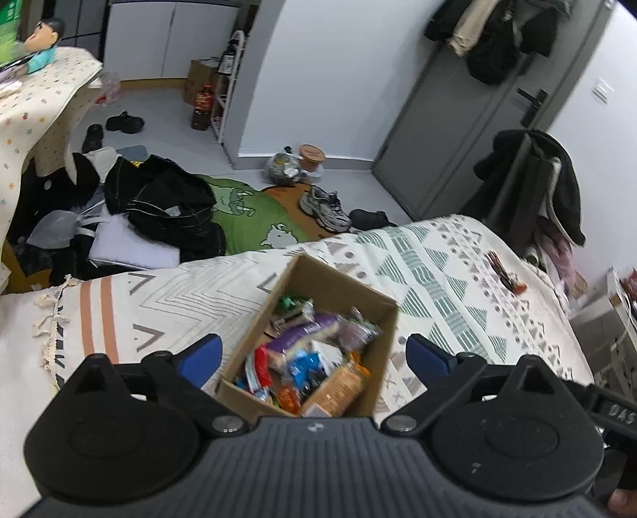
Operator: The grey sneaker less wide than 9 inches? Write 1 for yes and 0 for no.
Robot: 1
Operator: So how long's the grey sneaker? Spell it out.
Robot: ten inches
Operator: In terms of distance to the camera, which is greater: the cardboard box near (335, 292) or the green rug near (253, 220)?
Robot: the green rug
